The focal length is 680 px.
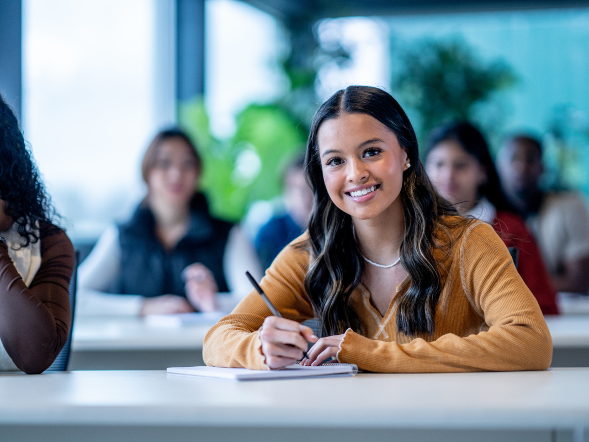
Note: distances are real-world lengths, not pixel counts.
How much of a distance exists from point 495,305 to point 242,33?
5.16 meters

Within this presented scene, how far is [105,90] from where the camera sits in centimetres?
474

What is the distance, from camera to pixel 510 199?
3.14 metres

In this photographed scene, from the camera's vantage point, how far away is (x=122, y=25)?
16.1 ft

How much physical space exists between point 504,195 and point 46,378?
2171mm

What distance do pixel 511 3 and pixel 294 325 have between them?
5943 millimetres

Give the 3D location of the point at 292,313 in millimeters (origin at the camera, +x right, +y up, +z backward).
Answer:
(-4, -245, -1803)

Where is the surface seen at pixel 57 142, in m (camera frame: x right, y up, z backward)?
(-1.47, 0.48, -4.23)

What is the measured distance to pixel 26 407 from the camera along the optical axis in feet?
3.61

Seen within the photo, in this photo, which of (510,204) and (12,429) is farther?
(510,204)

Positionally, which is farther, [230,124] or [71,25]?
[230,124]

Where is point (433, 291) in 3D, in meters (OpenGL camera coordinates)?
(0.33, -0.17, -1.63)

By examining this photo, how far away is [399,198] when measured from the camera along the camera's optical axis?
5.81 ft

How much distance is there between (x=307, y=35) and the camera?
20.6 feet

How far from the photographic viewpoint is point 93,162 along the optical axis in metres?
4.53

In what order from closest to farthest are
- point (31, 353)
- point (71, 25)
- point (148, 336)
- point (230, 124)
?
point (31, 353) → point (148, 336) → point (71, 25) → point (230, 124)

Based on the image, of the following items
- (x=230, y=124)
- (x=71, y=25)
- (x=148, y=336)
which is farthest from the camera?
(x=230, y=124)

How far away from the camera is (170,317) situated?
2.72 metres

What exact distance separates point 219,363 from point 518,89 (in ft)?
18.5

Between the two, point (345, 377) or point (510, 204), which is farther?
point (510, 204)

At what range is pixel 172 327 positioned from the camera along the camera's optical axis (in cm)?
255

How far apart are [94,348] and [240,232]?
140 centimetres

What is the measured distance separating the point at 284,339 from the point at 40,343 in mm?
575
